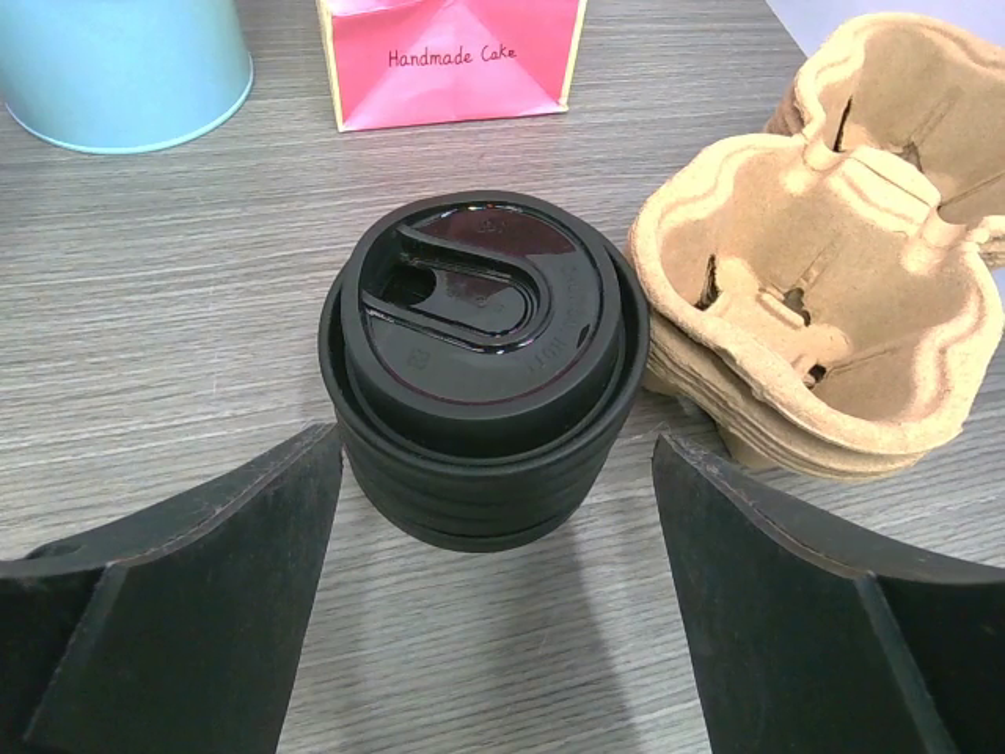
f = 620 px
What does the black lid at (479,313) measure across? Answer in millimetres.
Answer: 67 mm
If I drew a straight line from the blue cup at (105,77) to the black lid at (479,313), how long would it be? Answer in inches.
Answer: 7.7 in
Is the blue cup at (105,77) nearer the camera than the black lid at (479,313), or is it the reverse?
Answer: The black lid
